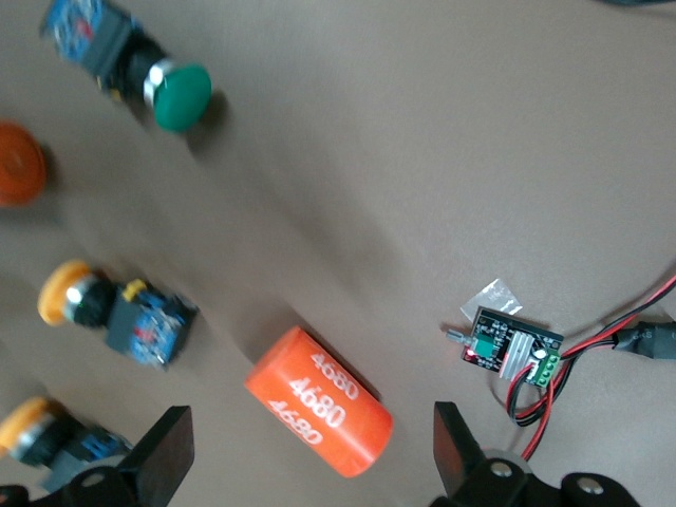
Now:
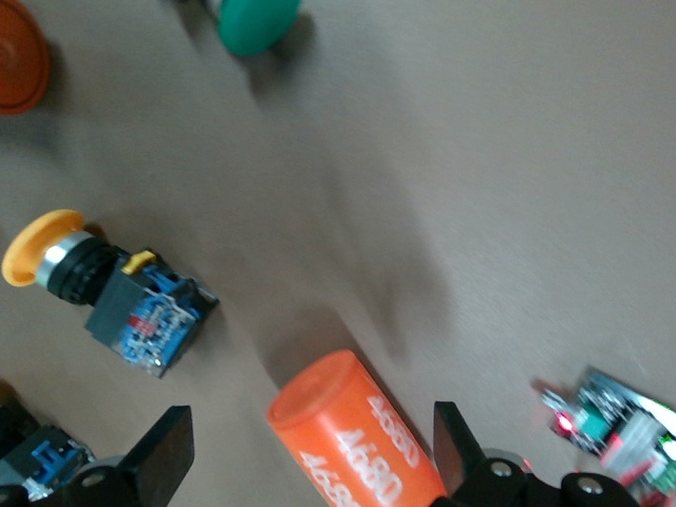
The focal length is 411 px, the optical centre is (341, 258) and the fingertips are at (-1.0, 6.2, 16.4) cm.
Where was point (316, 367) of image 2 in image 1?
[277, 343]
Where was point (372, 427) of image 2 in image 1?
[316, 375]
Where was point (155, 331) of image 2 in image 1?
[154, 336]
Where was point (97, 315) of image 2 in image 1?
[111, 333]
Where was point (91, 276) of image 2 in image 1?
[101, 305]
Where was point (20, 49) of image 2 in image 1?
[22, 153]
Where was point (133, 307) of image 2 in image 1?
[135, 322]
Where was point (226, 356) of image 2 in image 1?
[212, 348]
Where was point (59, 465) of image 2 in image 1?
[105, 451]
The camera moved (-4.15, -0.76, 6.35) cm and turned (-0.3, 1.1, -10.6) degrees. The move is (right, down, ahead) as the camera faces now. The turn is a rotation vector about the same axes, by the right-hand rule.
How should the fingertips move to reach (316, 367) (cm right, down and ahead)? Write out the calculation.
In image 1: (277, 343)
Lens distortion: small
Corrected for the turn = (277, 343) rotated by (0.3, -1.1, 10.6) degrees = (255, 327)
Shift in x = 255 − 316 = -61 px
Pixels from centre = 255 − 341 = -86 px
Depth = (focal length × move right − pixels from centre × move ahead) / shift = (411 × (-4.15) − (-86) × 6.35) / (-61) = (-1705.65 − (-546.1)) / (-61) = -1159.55 / (-61) = 19.0 cm
Right of the camera = (x − centre x) × depth / focal length = (316 − 341) × 19.0 / 411 = -1.2 cm
Down from the camera = (y − centre y) × depth / focal length = (367 − 258) × 19.0 / 411 = 5.0 cm
From the fingertips = (right, down, depth) − fingertips = (-1.2, 5.0, 19.0) − (-1.0, 6.2, 16.4) = (-0.2, -1.2, 2.6) cm
Would the fingertips close on that exact spot? no
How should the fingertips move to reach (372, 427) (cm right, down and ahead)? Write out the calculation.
In image 1: (316, 375)
Lens distortion: small
Corrected for the turn = (316, 375) rotated by (0.3, -1.1, 10.6) degrees = (287, 366)
Shift in x = 287 − 372 = -85 px
Pixels from centre = 287 − 341 = -54 px
Depth = (focal length × move right − pixels from centre × move ahead) / shift = (411 × (-4.15) − (-54) × 6.35) / (-85) = (-1705.65 − (-342.9)) / (-85) = -1362.75 / (-85) = 16.0 cm
Right of the camera = (x − centre x) × depth / focal length = (372 − 341) × 16.0 / 411 = 1.2 cm
Down from the camera = (y − centre y) × depth / focal length = (427 − 258) × 16.0 / 411 = 6.6 cm
From the fingertips = (right, down, depth) − fingertips = (1.2, 6.6, 16.0) − (-1.0, 6.2, 16.4) = (2.2, 0.4, -0.4) cm
Would the fingertips close on that exact spot? maybe
